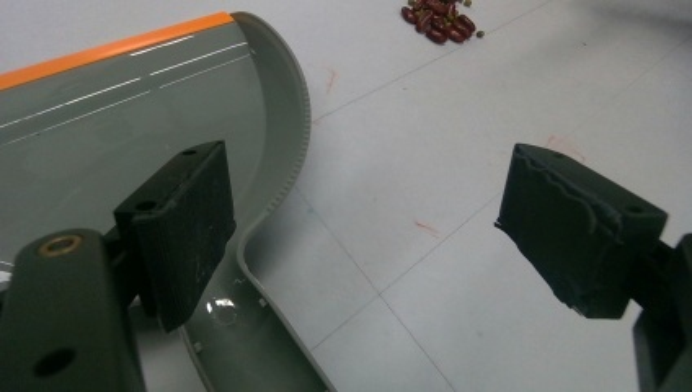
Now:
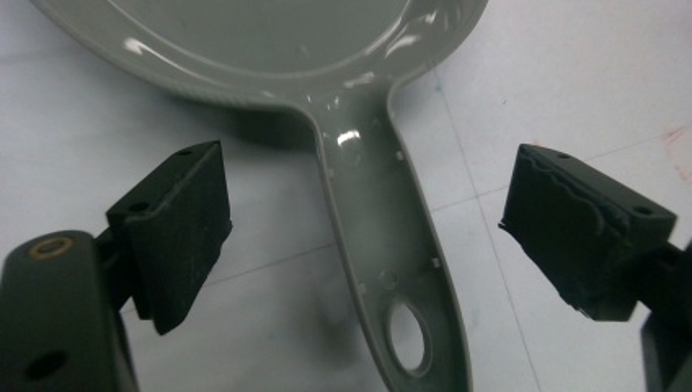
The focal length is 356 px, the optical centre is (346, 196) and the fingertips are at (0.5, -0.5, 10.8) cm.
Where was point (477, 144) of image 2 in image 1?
[363, 245]
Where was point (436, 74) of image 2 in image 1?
[304, 198]
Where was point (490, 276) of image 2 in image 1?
[421, 370]
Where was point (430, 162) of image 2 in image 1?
[323, 279]
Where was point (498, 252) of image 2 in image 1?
[419, 340]
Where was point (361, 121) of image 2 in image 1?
[225, 283]
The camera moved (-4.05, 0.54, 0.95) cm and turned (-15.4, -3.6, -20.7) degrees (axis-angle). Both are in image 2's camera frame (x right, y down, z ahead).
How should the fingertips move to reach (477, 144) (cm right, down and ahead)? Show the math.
Match in image 1: (363, 245)
Lens distortion: small
With the camera's turn undone = (363, 245) rotated by (15.4, 3.6, 20.7) degrees = (384, 158)
Disparity in x = 384 − 477 = -93 px
Pixels from centre = 384 − 346 = 38 px
Depth = (focal length × move right − pixels from centre × move ahead) ÷ disparity = (356 × (-4.05) − 38 × 0.95) ÷ (-93) = (-1441.8 − 36.1) ÷ (-93) = -1477.9 ÷ (-93) = 15.9 cm
Right of the camera = (x − centre x) × depth ÷ focal length = (477 − 346) × 15.9 ÷ 356 = 5.9 cm
Down from the camera = (y − centre y) × depth ÷ focal length = (144 − 196) × 15.9 ÷ 356 = -2.3 cm
Offset = (right, down, depth) − fingertips = (5.9, -2.3, 15.9) − (0.5, -0.5, 10.8) = (5.4, -1.8, 5.1) cm
If I closed now, would that point be between the fingertips? no
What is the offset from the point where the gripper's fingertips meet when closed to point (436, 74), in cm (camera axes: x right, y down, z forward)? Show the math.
Match in image 1: (304, 198)
Lens distortion: small
With the camera's turn undone = (304, 198) rotated by (15.4, 3.6, 20.7) degrees = (345, 91)
Disparity in x = 345 − 436 = -91 px
Pixels from centre = 345 − 346 = -1 px
Depth = (focal length × move right − pixels from centre × move ahead) ÷ disparity = (356 × (-4.05) − (-1) × 0.95) ÷ (-91) = (-1441.8 − (-0.95)) ÷ (-91) = -1440.85 ÷ (-91) = 15.8 cm
Right of the camera = (x − centre x) × depth ÷ focal length = (436 − 346) × 15.8 ÷ 356 = 4.0 cm
Down from the camera = (y − centre y) × depth ÷ focal length = (74 − 196) × 15.8 ÷ 356 = -5.4 cm
Offset = (right, down, depth) − fingertips = (4.0, -5.4, 15.8) − (0.5, -0.5, 10.8) = (3.5, -4.9, 5.0) cm
If I closed now, would that point be between the fingertips? no
